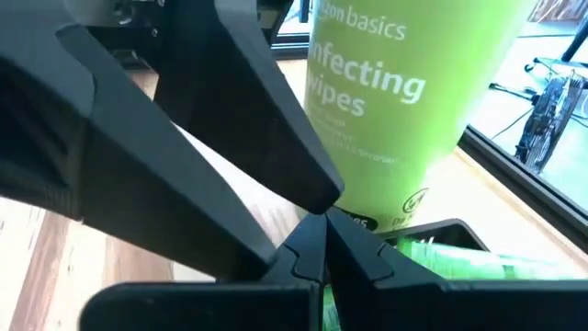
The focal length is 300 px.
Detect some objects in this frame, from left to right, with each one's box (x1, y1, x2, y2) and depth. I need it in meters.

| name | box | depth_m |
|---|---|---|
| green disinfecting wipes canister | [305, 0, 537, 233] | 0.131 |
| black plastic tray | [379, 219, 489, 251] | 0.182 |

